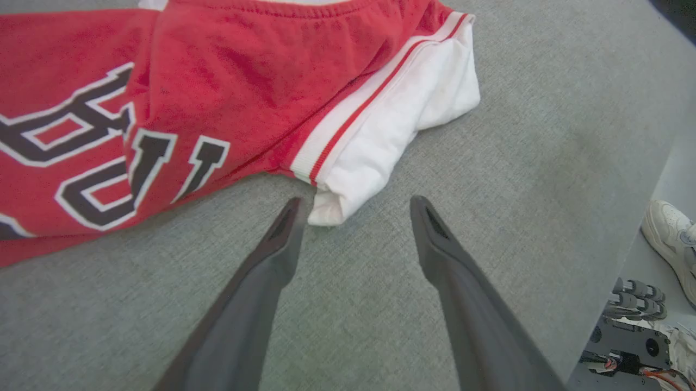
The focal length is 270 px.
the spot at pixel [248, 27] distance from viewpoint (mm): 108
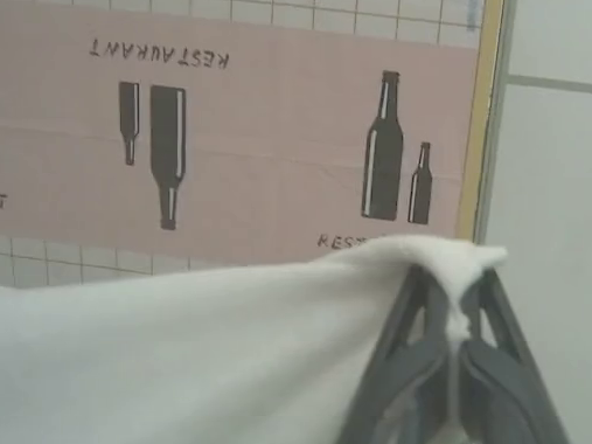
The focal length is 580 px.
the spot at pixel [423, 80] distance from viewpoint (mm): 693
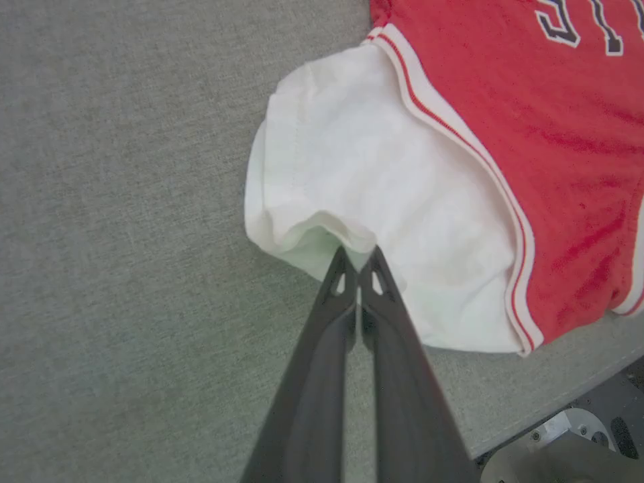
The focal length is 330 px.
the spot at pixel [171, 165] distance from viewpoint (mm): 138
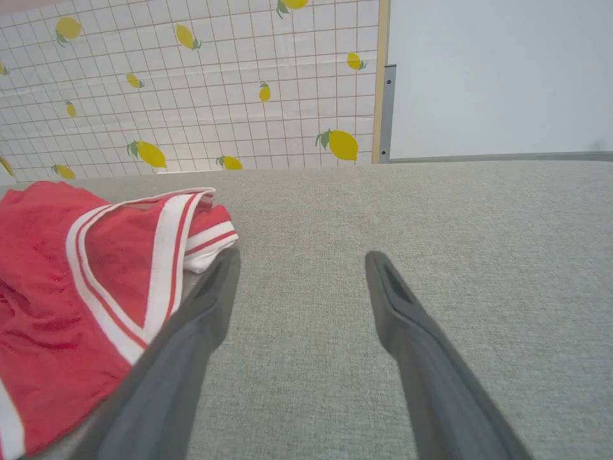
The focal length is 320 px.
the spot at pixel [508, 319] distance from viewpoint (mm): 196
